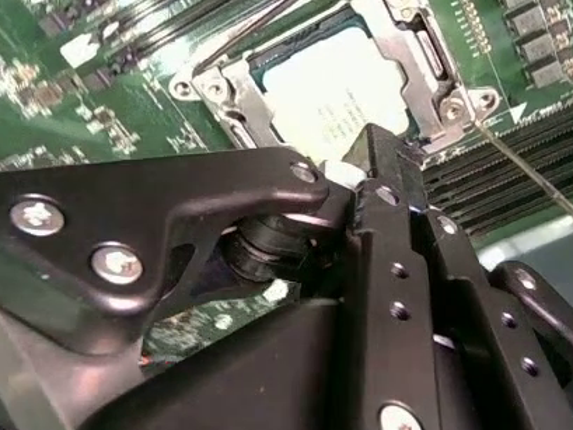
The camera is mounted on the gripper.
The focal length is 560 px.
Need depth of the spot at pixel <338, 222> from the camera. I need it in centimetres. roughly 11.4 cm
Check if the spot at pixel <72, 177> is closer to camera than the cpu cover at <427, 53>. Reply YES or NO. YES
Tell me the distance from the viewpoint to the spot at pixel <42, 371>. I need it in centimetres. roughly 6.8 cm
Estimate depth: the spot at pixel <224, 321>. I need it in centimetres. roughly 26.4 cm
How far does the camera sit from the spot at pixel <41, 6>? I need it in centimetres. roughly 18.7 cm
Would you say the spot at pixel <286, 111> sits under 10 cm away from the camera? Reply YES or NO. NO
